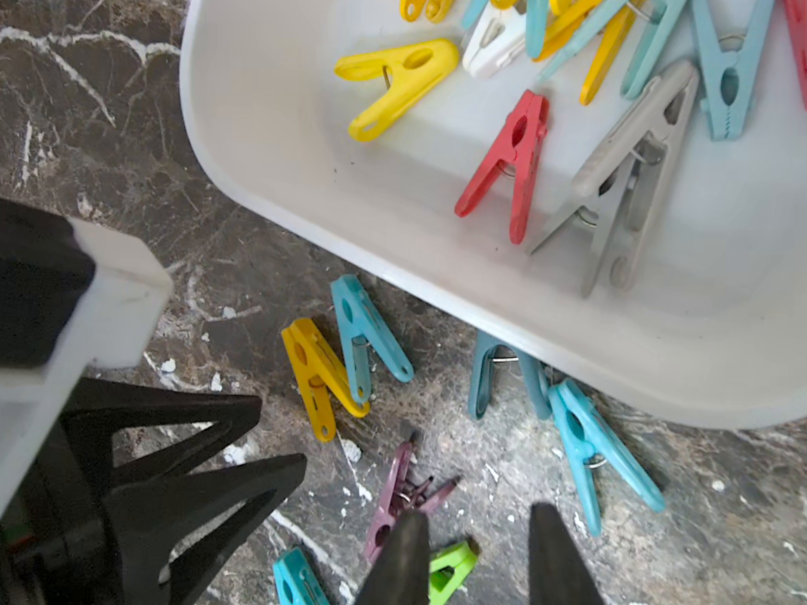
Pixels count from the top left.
With the gripper as reference, the green clothespin seen at column 452, row 563 sits to the left.
The side of the gripper that the teal clothespin seen at column 588, row 437 is on is the right.
Pointing the TCP at the green clothespin seen at column 452, row 563 means moving it in the image down.
